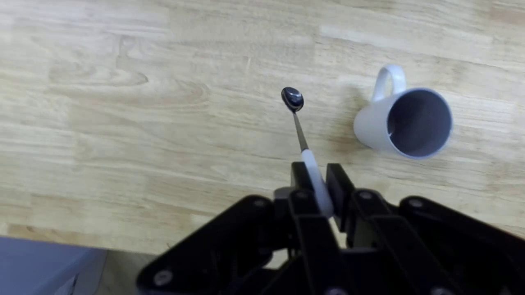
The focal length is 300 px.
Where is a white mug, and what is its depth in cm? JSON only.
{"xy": [403, 123], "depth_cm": 45.2}
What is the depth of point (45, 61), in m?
0.449
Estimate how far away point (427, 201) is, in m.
0.119
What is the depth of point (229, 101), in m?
0.469
